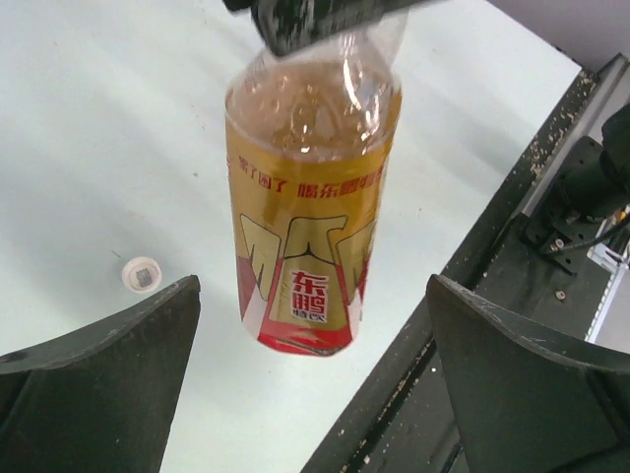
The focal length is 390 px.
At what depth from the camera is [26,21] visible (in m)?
0.42

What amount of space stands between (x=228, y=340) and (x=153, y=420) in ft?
0.73

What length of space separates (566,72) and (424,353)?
483 millimetres

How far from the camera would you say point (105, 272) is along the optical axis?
0.33m

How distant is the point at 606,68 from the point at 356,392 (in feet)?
2.08

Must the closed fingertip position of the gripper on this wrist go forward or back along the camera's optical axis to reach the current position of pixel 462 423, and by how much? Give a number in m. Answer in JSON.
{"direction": "back", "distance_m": 0.035}

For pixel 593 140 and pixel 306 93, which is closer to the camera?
pixel 306 93

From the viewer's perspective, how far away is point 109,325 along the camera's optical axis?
0.317ft

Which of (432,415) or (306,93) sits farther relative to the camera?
(432,415)

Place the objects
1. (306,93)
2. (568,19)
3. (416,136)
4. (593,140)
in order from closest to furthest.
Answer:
(306,93) → (416,136) → (593,140) → (568,19)

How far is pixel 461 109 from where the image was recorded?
1.587 ft

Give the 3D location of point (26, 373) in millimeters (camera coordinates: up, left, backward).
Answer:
(-22, 48, -62)

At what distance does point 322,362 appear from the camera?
334 millimetres

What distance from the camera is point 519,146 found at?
479 mm

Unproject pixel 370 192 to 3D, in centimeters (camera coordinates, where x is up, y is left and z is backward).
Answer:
(1.7, -1.9, -13.8)

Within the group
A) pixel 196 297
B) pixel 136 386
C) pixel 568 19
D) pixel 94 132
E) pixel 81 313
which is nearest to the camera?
pixel 136 386

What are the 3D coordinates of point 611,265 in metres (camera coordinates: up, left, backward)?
(-0.029, -0.329, -0.427)

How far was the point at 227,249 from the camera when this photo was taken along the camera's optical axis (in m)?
0.36

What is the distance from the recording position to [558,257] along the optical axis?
0.41 metres

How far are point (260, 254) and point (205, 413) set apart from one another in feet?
0.68

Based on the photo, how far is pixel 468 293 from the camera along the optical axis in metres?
0.12

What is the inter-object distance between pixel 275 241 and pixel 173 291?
41 mm

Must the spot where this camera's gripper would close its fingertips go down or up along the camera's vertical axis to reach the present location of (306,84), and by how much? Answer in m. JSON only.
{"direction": "up", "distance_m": 0.065}

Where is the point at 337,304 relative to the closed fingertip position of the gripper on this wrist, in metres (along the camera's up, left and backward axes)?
(-0.012, -0.010, -0.024)

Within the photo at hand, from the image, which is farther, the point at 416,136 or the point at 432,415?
the point at 416,136

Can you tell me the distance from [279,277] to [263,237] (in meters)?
0.02

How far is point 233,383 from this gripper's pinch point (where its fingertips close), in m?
0.20
